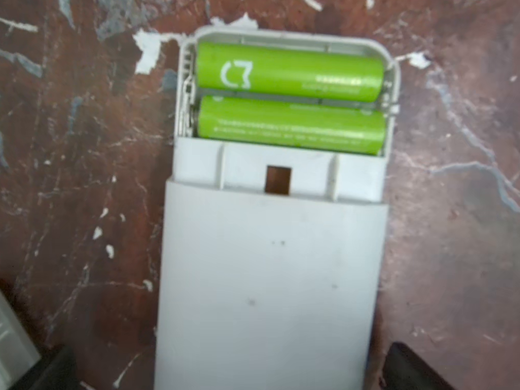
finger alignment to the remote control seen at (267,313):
right by 1 centimeter and up by 2 centimeters
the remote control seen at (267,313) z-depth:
8 centimeters
